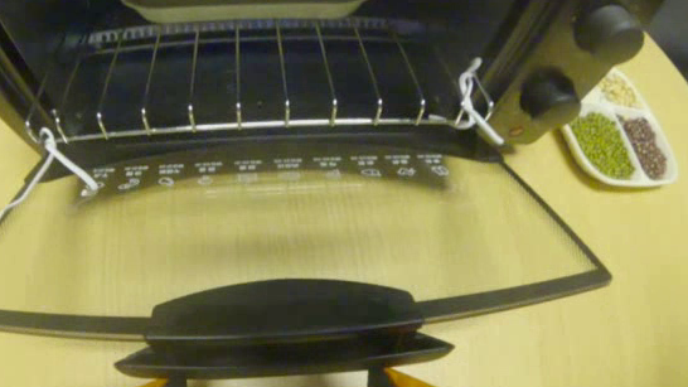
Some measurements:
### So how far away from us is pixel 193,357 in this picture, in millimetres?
Estimated at 113 mm.

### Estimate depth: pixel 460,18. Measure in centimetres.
Depth: 21.6 cm.

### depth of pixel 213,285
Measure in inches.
Pixel 213,285 sits about 8.1 in away.

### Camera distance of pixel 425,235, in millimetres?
It's roughly 244 mm from the lens.

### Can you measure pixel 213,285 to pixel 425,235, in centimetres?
Best guess: 13.0 cm.

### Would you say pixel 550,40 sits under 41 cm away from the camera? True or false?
True.

